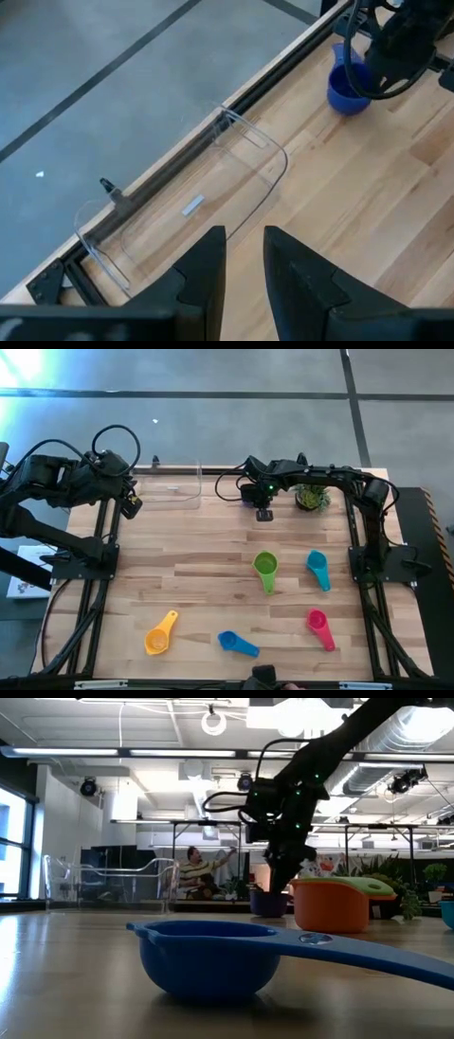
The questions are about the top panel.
To line the gripper up with the basket at column 195, row 192, it needs to move 4.8 centimetres left.
In this image, the depth of the basket at column 195, row 192 is roughly 51.9 centimetres.
